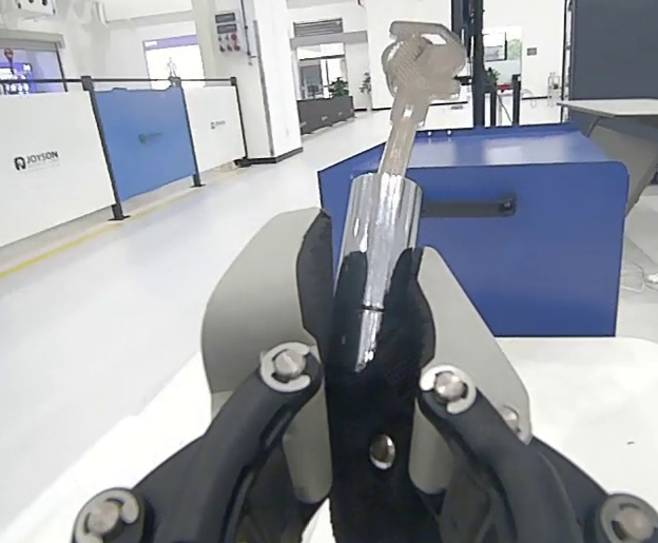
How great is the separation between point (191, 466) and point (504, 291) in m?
0.65

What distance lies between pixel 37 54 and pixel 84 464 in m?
7.09

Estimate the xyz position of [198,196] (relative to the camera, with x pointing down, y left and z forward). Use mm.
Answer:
(-770, 1333, 5295)

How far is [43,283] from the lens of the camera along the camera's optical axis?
10.232 ft

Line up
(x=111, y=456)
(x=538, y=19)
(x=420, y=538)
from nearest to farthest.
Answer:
1. (x=420, y=538)
2. (x=111, y=456)
3. (x=538, y=19)

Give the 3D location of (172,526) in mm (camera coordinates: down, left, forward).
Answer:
(34, 21, 70)

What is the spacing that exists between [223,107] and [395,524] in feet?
21.65

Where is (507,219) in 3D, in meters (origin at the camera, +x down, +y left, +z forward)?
(-0.067, -0.233, 0.642)

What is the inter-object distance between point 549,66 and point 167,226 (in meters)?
4.89

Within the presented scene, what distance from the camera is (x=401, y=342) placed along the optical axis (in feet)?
0.37

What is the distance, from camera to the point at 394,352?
11.1 cm

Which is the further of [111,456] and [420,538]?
[111,456]

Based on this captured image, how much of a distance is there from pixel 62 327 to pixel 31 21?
5.33 metres

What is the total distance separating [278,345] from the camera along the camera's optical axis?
0.322 feet

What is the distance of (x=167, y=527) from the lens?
7.0 cm

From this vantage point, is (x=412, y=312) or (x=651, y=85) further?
(x=651, y=85)

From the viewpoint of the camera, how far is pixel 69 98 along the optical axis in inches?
158.42

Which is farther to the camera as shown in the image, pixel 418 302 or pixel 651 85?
pixel 651 85

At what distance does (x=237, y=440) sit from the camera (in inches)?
3.19

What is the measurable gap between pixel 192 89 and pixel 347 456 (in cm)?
604.5

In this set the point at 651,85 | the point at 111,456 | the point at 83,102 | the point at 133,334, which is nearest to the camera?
the point at 111,456

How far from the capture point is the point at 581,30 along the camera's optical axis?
343.6cm

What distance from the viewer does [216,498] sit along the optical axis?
7.4cm
